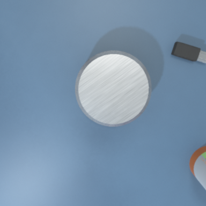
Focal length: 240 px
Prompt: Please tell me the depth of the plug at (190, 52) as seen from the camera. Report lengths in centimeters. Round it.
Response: 27 centimeters.

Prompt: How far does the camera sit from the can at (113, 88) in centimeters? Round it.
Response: 26 centimeters.

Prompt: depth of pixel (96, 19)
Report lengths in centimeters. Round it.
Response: 28 centimeters.

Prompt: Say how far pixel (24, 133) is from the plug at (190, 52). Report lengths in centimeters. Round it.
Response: 23 centimeters.

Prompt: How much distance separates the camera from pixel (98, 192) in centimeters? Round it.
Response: 32 centimeters.

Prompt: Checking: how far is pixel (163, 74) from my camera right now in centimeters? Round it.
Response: 29 centimeters.

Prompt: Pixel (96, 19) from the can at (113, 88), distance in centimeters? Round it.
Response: 9 centimeters.

